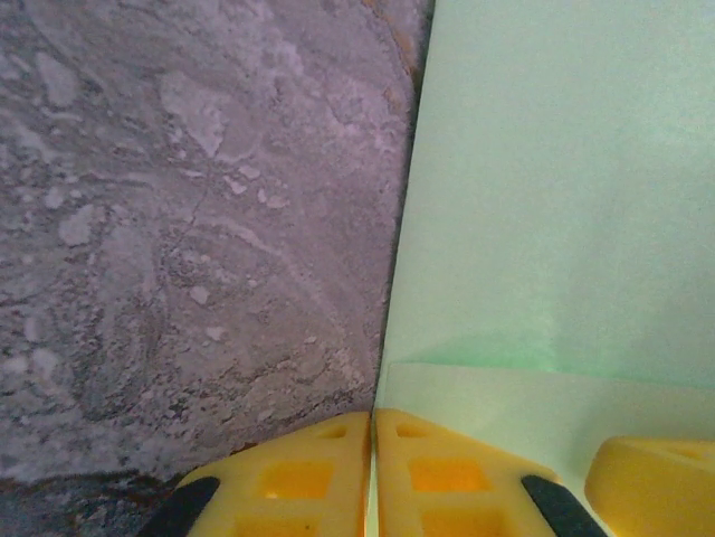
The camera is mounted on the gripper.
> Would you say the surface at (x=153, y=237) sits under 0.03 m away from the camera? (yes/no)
no
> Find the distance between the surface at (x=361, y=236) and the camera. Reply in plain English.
The scene depth at the surface at (x=361, y=236) is 0.080 m.
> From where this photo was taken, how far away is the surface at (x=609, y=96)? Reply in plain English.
The distance between the lens and the surface at (x=609, y=96) is 0.095 m.
